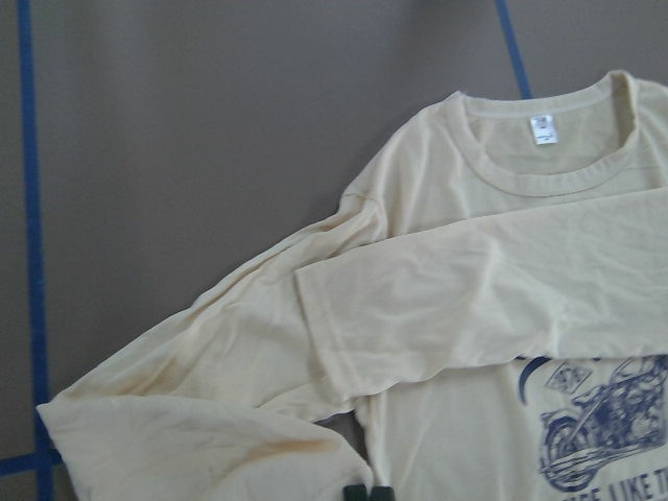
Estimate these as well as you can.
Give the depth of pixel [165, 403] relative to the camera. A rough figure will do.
12 in
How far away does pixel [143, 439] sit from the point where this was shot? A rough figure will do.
12 in
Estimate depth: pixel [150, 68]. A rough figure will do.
15 in
